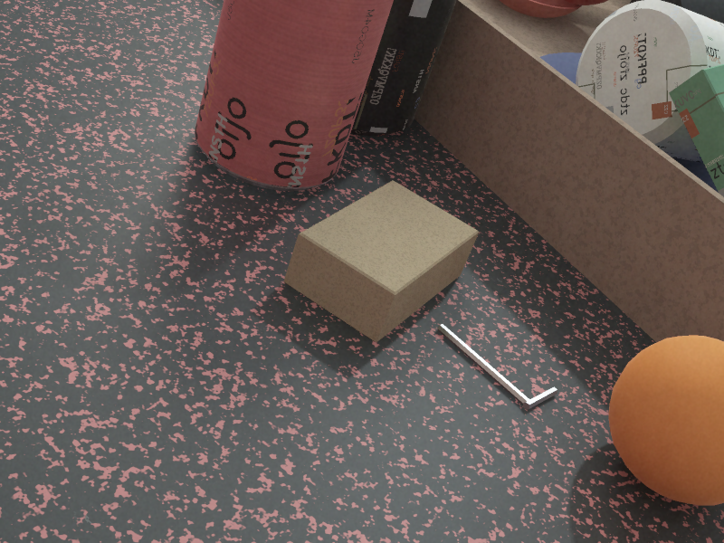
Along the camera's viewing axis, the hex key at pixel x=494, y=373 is 16 inches out.
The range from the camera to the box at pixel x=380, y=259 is 16 inches.
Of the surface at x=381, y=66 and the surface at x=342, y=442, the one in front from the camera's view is the surface at x=342, y=442.
